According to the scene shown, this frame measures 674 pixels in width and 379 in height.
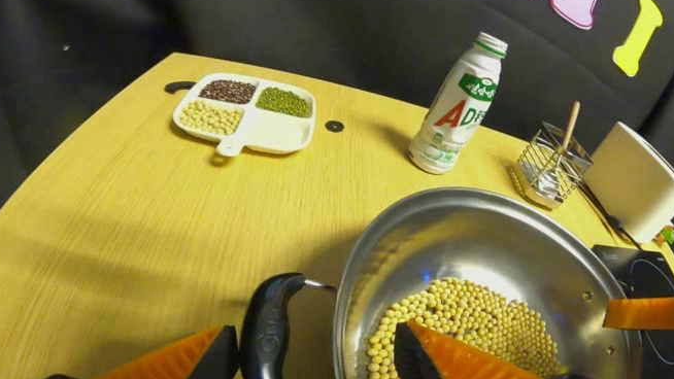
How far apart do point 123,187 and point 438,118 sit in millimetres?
343

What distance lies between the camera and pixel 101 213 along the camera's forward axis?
8.11 inches

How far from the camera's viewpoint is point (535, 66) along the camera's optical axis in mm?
602

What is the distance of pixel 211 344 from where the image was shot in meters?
0.114

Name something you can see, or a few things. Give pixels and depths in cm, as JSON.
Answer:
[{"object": "pot", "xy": [479, 286], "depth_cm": 26.5}]

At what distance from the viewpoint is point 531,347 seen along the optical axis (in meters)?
0.223

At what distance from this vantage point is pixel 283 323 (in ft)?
0.424

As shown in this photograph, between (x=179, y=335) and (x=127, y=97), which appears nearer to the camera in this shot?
(x=179, y=335)

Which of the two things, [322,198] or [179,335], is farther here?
[322,198]

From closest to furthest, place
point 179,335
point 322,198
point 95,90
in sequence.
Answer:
point 179,335
point 322,198
point 95,90

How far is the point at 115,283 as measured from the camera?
0.567 feet

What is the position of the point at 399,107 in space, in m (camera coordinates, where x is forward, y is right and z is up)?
(0.563, 0.113, 0.164)

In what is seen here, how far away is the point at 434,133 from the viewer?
1.251 feet

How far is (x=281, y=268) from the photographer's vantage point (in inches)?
9.23

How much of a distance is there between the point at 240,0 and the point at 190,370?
575 millimetres

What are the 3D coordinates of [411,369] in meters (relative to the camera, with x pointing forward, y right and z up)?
(0.115, 0.032, -0.084)

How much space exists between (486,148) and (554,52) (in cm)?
37.2

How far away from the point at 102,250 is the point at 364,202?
0.785ft
